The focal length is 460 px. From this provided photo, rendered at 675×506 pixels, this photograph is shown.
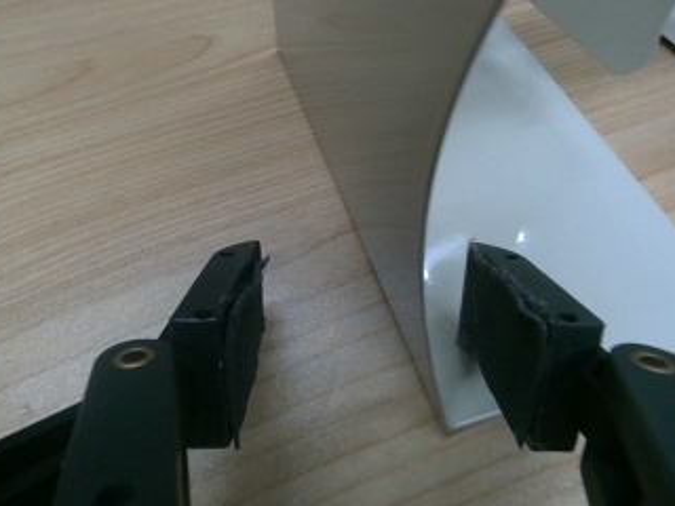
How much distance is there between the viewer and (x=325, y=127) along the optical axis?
12.6 centimetres

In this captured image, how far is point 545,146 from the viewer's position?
14.4 cm

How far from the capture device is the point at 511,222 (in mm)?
128

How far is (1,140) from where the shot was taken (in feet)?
0.439

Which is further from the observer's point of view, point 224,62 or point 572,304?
point 224,62

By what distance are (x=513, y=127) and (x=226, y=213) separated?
94 mm

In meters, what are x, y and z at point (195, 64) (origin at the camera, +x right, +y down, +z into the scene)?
(-0.050, -0.066, 0.157)

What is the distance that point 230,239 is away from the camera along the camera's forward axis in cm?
12.1

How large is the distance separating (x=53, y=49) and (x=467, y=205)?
0.498 feet

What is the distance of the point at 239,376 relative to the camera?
0.248ft

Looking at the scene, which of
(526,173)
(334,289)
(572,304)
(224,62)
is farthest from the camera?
(224,62)

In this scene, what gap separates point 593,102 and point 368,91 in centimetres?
11.1

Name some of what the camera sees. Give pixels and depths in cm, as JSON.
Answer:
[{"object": "upright plate", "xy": [378, 138], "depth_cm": 8.1}]

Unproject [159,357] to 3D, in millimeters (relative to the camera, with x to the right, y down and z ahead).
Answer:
(-25, 15, 63)

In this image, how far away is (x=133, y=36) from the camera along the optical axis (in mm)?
162

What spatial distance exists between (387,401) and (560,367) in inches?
1.73

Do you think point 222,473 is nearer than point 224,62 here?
Yes

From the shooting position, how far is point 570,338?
6.6cm
